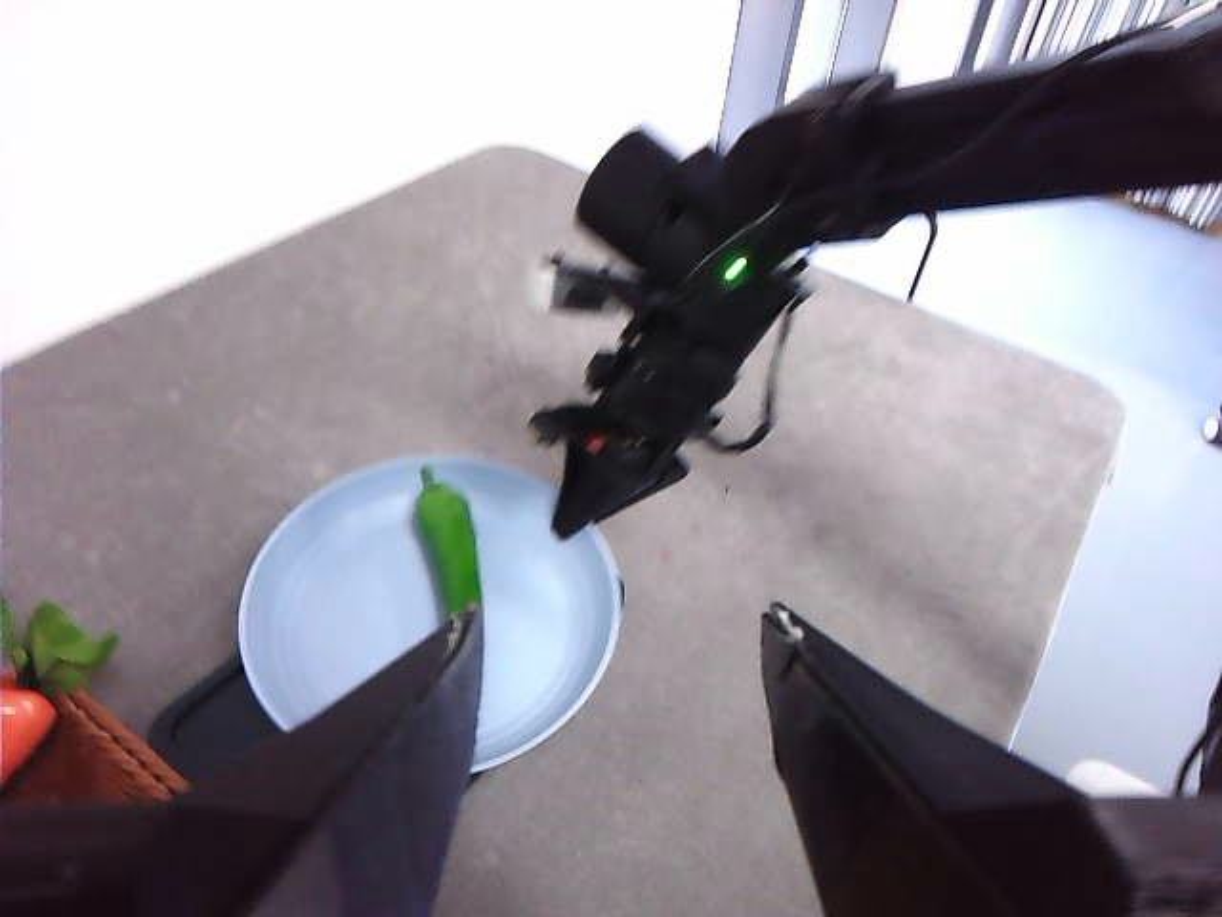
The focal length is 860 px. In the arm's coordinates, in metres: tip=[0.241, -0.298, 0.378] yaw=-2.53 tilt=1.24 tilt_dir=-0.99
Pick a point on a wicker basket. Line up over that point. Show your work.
Wicker basket: at (90, 759)
Going straight down, the gripper lands: below the image
Offset right in the image ≈ -0.242 m
Offset up in the image ≈ 0.153 m
Image right, in the arm's axes = (cos(yaw), sin(yaw)) = (cos(-2.53), sin(-2.53)) = (-0.819, -0.574)
Image up, in the arm's axes = (-sin(yaw), cos(yaw)) = (0.574, -0.819)
Move = offset right · image right + offset up · image up = -0.242 · (-0.819, -0.574) + 0.153 · (0.574, -0.819) = (0.286, 0.014) m
Goal = tip + move = (0.241, -0.298) + (0.286, 0.014) = (0.527, -0.284) m
Distance to move = √(0.286² + 0.014²) = 0.286 m
Lined up before moving (within 0.02 m)? 0.286 ≥ 0.02, so no
